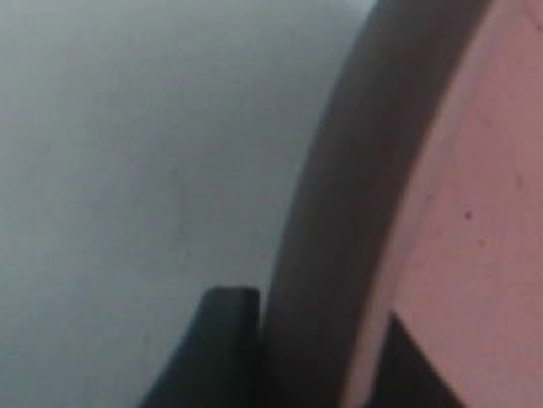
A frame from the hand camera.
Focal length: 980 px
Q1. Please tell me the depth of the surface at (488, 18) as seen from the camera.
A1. Approximately 9.0 centimeters.

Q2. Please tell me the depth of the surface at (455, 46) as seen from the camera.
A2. Approximately 9.0 centimeters.

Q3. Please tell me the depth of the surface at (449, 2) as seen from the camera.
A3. Approximately 9.4 centimeters.

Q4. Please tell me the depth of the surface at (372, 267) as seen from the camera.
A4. Approximately 9.0 centimeters.

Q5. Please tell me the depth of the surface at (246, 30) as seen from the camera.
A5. Approximately 28.8 centimeters.

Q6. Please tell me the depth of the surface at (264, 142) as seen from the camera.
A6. Approximately 30.2 centimeters.

